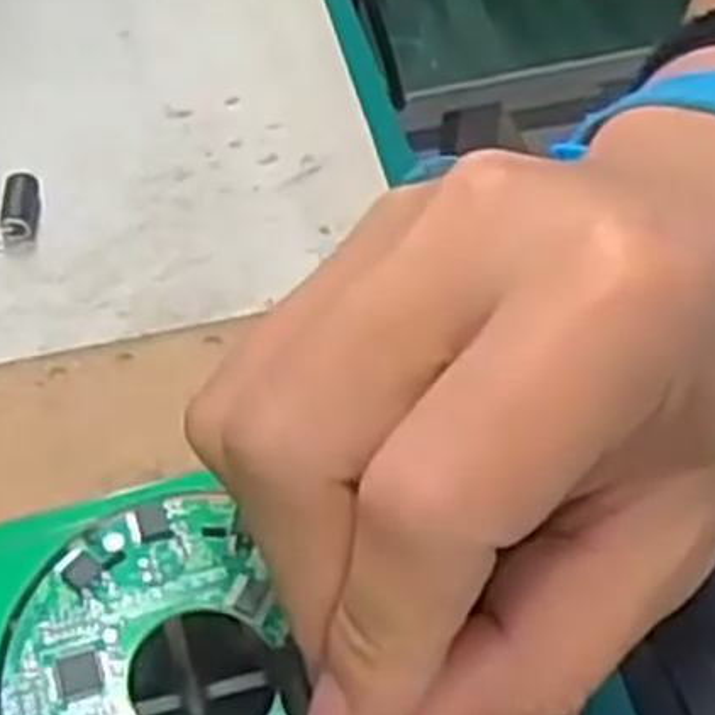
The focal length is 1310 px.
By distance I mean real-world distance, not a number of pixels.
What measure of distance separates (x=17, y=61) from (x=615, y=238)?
0.242m

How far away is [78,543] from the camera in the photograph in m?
0.244

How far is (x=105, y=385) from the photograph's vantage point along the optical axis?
1.004 feet

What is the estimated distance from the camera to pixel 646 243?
7.48 inches

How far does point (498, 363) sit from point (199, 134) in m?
0.195

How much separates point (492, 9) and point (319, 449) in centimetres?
64.5

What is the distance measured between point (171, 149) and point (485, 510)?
0.662 feet

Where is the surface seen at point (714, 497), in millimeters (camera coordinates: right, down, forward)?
(56, 22, 215)

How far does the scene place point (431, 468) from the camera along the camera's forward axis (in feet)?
0.587

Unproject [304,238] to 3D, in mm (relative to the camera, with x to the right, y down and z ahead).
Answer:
(-14, -31, 337)

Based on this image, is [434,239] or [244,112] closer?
[434,239]

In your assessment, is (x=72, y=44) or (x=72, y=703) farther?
(x=72, y=44)

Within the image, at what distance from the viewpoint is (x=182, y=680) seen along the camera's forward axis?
10.44 inches

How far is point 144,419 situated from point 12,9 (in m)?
0.156

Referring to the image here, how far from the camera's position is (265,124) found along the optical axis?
360 millimetres

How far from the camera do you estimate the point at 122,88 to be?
369mm

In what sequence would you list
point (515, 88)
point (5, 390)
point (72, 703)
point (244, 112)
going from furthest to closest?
point (515, 88) > point (244, 112) > point (5, 390) > point (72, 703)

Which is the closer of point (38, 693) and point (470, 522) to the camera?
point (470, 522)

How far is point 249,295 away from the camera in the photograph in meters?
0.325

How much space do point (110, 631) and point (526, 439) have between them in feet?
0.308

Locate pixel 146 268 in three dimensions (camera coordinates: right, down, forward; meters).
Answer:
(-0.054, -0.023, 0.331)

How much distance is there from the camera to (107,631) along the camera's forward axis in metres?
0.234

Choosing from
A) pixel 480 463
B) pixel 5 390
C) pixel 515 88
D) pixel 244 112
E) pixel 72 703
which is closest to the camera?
pixel 480 463
